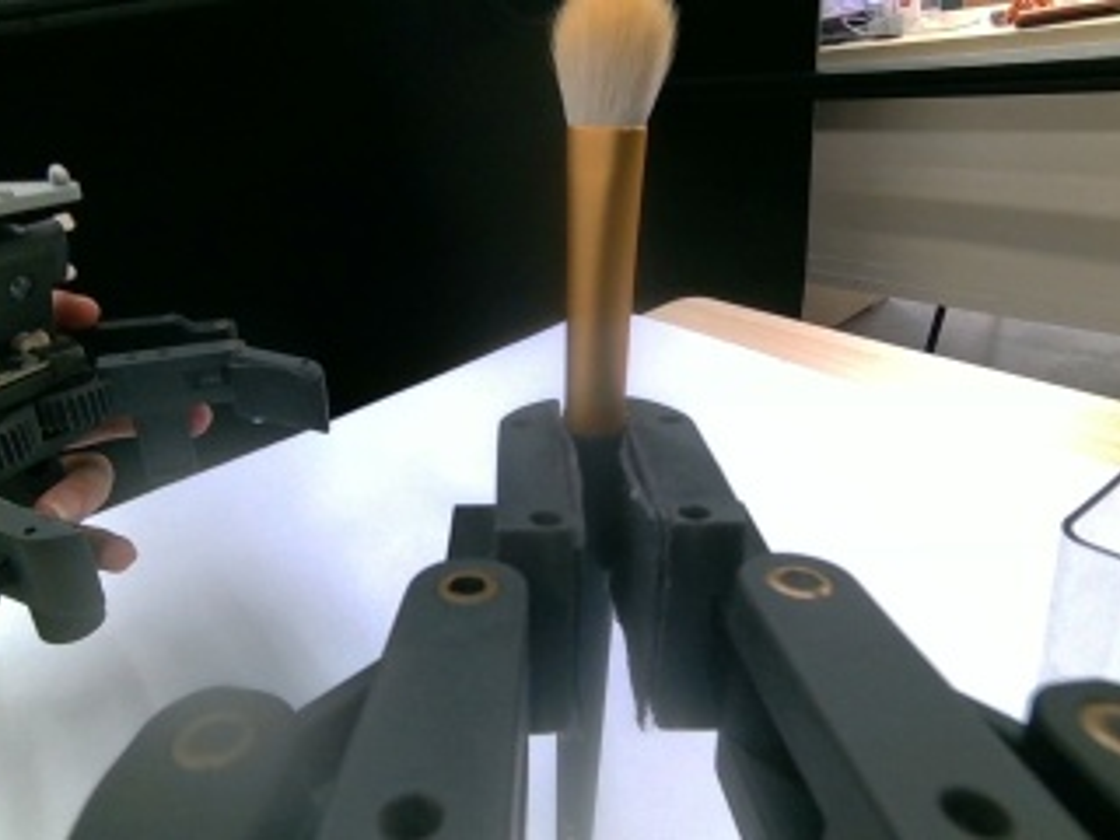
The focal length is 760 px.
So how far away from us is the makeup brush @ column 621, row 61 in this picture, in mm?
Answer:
82 millimeters.
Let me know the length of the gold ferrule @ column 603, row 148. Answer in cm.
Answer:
It comes to about 3.7 centimeters.
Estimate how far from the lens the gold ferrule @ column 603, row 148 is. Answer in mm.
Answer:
The camera is 86 millimeters from the gold ferrule @ column 603, row 148.
